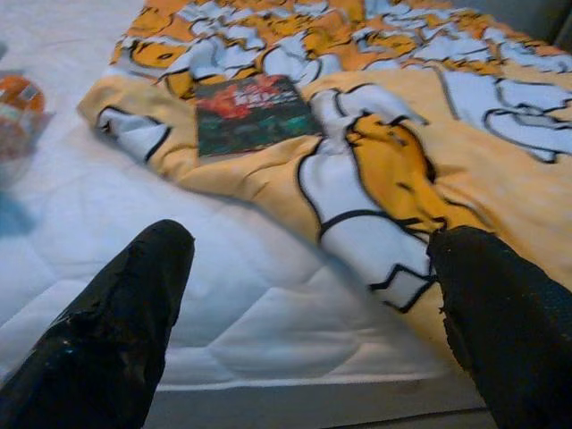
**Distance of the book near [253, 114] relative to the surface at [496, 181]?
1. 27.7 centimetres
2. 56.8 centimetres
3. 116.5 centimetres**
1. 27.7 centimetres

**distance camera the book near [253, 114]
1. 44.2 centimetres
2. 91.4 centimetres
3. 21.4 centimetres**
1. 44.2 centimetres

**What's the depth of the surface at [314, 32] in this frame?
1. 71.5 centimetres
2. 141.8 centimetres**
1. 71.5 centimetres

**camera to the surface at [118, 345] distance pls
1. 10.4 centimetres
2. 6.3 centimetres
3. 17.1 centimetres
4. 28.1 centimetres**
2. 6.3 centimetres

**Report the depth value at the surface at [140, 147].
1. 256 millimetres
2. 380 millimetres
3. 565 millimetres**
2. 380 millimetres

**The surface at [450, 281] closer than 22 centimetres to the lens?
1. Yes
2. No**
1. Yes

